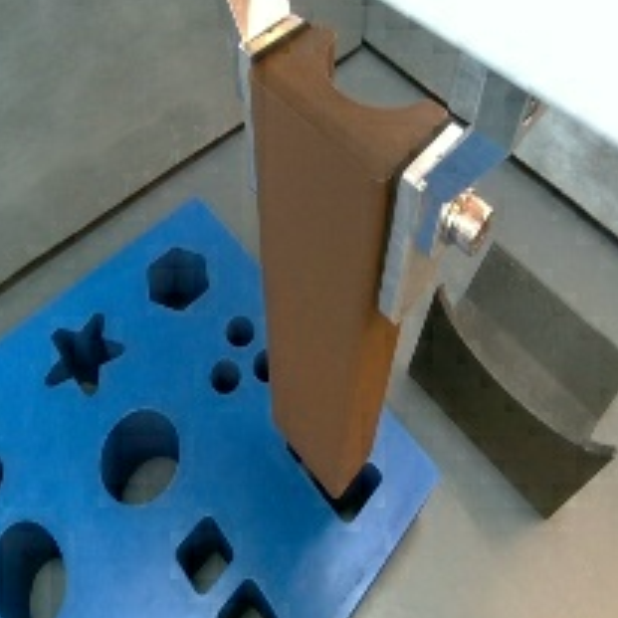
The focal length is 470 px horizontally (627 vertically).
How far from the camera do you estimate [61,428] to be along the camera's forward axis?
0.258 metres

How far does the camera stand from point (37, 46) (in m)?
0.346

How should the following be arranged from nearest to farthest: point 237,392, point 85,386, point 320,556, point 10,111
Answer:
point 320,556 → point 237,392 → point 85,386 → point 10,111

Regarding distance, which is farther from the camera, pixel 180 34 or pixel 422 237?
pixel 180 34

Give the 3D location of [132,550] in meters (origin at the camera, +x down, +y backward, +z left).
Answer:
(0.091, -0.231, 0.089)

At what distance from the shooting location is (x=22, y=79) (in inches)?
13.54

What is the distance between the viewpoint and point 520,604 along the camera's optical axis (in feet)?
0.923

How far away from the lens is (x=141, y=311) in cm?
29.8

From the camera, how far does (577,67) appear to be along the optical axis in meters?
0.067

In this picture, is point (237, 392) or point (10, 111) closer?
point (237, 392)

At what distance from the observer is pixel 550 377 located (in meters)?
0.351

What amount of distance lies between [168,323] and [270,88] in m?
0.191

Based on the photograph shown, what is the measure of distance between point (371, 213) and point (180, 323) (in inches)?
8.01

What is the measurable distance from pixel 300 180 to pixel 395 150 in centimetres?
3.1

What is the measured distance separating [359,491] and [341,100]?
8.31 inches

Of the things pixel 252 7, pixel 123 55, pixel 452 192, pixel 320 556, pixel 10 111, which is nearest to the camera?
pixel 452 192

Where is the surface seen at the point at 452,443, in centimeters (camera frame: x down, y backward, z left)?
(7.1, -32.8, -10.1)

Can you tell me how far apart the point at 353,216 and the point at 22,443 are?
0.737 feet

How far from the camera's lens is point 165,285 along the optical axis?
0.343 meters

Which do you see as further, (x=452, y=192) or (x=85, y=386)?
(x=85, y=386)

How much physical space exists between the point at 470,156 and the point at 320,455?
0.136 metres

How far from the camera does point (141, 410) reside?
0.268 m

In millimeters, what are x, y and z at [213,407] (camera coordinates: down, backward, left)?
(43, -272, 56)
